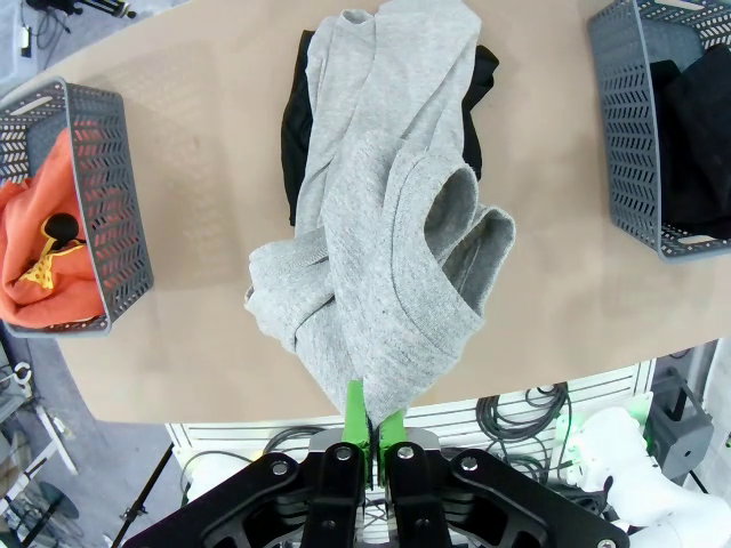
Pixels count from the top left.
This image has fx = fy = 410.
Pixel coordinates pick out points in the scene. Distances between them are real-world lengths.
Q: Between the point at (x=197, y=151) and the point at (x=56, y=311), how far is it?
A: 26.6 centimeters
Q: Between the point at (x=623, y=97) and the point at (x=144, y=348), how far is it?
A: 72.3 centimeters
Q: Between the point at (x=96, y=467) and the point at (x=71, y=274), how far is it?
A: 220.7 centimeters
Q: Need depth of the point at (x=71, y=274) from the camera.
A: 41.9 centimeters
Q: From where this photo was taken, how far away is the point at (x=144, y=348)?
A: 56.3 centimeters
